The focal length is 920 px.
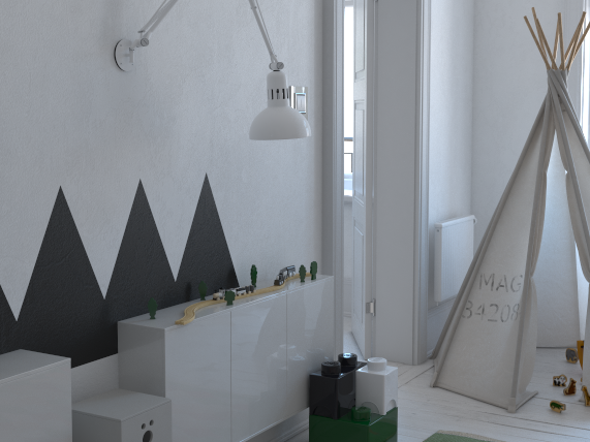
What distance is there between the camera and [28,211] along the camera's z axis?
7.92 ft

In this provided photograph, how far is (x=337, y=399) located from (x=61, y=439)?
3.90ft

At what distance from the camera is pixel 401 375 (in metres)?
4.32

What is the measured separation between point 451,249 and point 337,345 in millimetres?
1125

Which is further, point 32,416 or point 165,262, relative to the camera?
point 165,262

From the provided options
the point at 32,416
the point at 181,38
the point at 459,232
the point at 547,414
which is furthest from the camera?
the point at 459,232

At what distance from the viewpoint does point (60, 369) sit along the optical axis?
90.6 inches

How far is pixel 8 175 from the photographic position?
2350 mm

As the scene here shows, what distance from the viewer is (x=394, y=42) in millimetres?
4364

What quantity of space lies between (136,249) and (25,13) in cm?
77

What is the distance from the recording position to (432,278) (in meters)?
4.70

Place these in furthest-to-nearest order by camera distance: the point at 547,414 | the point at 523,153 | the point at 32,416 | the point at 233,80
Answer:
the point at 523,153 > the point at 547,414 > the point at 233,80 > the point at 32,416

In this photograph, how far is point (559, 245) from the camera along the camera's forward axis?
4.49m

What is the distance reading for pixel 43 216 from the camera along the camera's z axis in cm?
246

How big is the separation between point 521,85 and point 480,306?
1.41 meters

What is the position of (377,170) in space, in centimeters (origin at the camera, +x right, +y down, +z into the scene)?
(41, -25, 448)

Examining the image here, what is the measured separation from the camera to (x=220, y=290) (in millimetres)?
2990

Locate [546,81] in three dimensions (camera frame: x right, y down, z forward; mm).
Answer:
(1343, -749, 4807)

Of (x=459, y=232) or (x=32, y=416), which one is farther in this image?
(x=459, y=232)

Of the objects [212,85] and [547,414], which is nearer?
[212,85]

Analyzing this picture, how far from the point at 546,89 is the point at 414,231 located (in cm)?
115

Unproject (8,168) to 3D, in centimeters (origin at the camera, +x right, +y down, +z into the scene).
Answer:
(-72, -13, 235)

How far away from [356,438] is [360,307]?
1.58m
